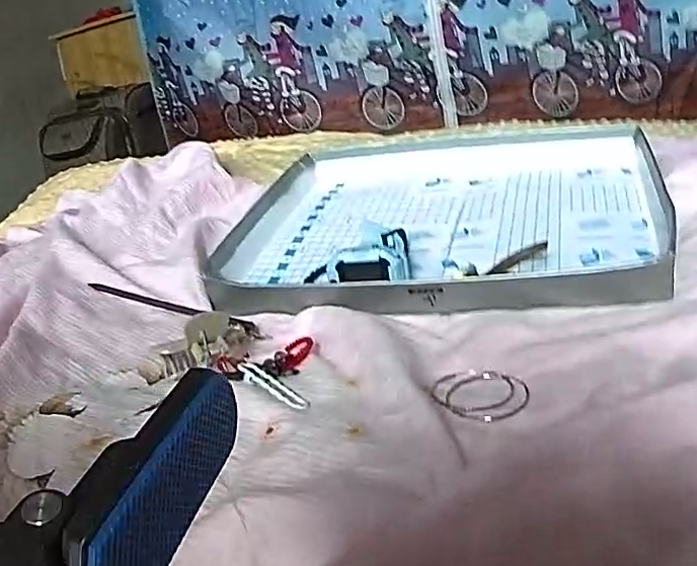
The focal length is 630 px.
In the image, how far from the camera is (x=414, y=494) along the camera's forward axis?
0.263 m

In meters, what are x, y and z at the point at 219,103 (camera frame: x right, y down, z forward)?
(-0.321, -0.413, 1.430)

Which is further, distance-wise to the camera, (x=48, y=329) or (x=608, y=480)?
(x=48, y=329)

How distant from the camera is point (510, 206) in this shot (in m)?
0.518

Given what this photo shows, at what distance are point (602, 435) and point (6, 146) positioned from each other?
102.93 inches

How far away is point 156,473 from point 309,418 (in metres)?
0.232

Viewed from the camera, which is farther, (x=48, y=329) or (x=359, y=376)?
(x=48, y=329)

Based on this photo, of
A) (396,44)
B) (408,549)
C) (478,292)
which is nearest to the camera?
(408,549)

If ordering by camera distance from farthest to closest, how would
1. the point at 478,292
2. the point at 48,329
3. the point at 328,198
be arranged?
the point at 328,198
the point at 48,329
the point at 478,292

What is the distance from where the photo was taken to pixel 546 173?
1.837 ft

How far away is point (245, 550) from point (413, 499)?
7.6 centimetres

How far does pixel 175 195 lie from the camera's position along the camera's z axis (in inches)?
24.31

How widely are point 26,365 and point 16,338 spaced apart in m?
0.034

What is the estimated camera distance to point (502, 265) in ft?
1.454

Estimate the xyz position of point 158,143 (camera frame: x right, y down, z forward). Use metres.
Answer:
(-0.527, -0.356, 1.612)

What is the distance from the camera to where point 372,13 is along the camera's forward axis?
1191 mm

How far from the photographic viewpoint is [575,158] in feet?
1.848

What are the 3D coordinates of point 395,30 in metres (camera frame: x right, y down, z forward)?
(0.083, -0.510, 1.195)

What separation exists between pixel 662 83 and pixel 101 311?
109.1cm

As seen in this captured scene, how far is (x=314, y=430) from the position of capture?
30.4cm

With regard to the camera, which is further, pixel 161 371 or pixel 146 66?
pixel 146 66

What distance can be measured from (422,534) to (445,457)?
4.5cm

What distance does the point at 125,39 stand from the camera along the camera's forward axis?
163.3 cm
